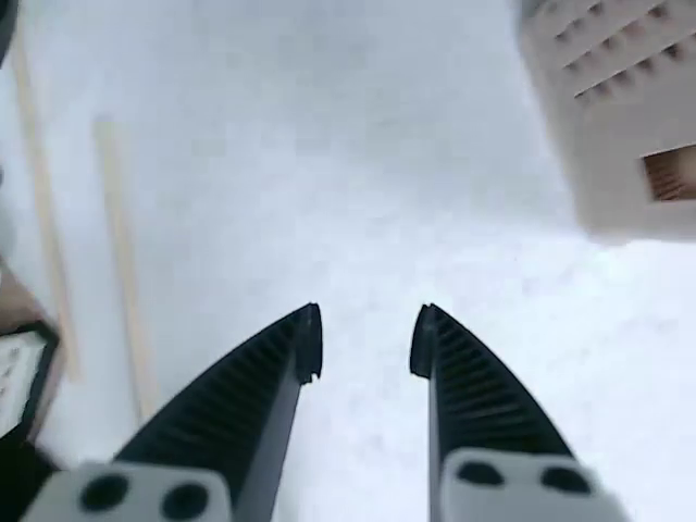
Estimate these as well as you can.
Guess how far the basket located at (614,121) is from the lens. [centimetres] 23.9 cm
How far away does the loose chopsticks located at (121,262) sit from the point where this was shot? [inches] 10.4 in
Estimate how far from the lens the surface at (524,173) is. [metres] 0.288 m
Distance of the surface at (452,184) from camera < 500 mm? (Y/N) Y
